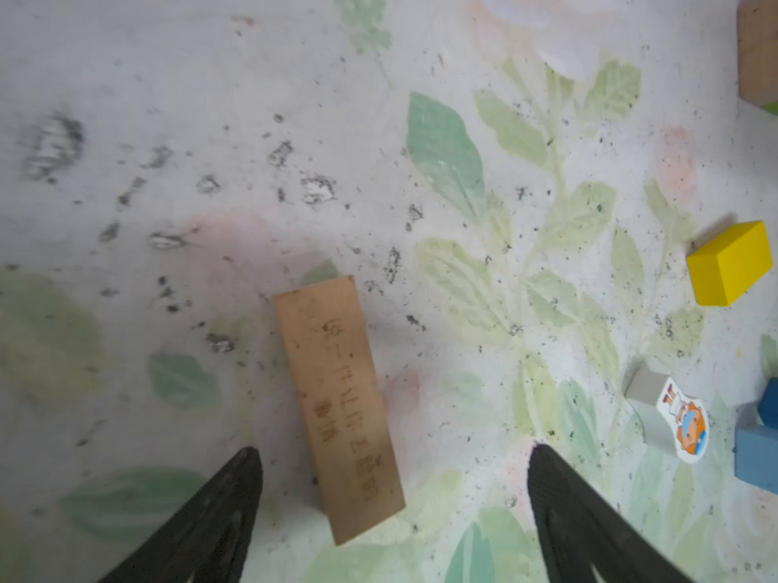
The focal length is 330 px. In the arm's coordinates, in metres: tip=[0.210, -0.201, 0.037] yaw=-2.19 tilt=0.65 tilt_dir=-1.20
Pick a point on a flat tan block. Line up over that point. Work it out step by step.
Flat tan block: pixel (341, 403)
Where the gripper would land: (378, 450)
Error right in the picture ≈ -0.012 m
Error up in the picture ≈ 0.016 m
Picture right, in the arm's axes = (cos(yaw), sin(yaw)) = (cos(-2.19), sin(-2.19)) = (-0.580, -0.814)
Picture up, in the arm's axes = (-sin(yaw), cos(yaw)) = (0.814, -0.580)
Move = error right * picture right + error up * picture up = -0.012 * (-0.580, -0.814) + 0.016 * (0.814, -0.580) = (0.020, 0.000) m
New position = tip + move = (0.210, -0.201) + (0.020, 0.000) = (0.230, -0.201) m
Distance to move = sqrt(0.020^2 + 0.000^2) = 0.02000 m
Lined up already (within 0.02 m)? 0.02000 >= 0.02, so no
